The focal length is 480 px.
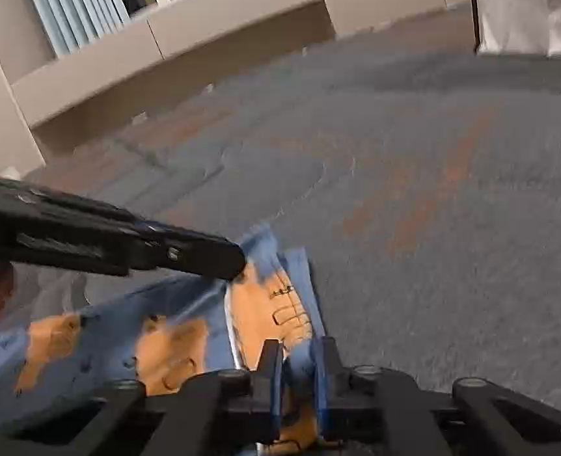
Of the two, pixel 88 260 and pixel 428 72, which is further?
pixel 428 72

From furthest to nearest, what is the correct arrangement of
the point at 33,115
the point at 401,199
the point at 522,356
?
1. the point at 33,115
2. the point at 401,199
3. the point at 522,356

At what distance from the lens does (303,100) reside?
0.698 meters

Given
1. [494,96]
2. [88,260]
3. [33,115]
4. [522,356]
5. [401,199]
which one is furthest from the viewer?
[33,115]

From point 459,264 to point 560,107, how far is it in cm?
21.2

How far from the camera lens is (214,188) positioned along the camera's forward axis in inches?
18.15

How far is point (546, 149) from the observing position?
0.895ft

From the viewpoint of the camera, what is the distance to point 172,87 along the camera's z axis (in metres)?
2.203

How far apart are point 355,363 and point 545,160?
18.2 cm

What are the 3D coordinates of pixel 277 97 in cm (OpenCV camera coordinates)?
(-0.6, -21.8, 79.0)

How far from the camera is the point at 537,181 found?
0.245 meters

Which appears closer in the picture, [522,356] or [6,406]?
[522,356]

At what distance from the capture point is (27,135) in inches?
76.54

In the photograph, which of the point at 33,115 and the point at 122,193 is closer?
the point at 122,193

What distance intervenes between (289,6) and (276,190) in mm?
1594

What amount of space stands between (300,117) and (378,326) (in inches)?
17.70

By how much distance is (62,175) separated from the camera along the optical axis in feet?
3.402

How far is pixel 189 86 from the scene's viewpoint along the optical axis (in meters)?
2.211

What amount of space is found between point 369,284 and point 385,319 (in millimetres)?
30

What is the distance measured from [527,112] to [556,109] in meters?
0.024

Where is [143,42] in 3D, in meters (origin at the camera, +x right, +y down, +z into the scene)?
(-0.557, -0.748, 1.800)

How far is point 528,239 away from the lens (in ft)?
0.664

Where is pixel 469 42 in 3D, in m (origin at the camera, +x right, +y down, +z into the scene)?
(0.297, -0.295, 0.684)
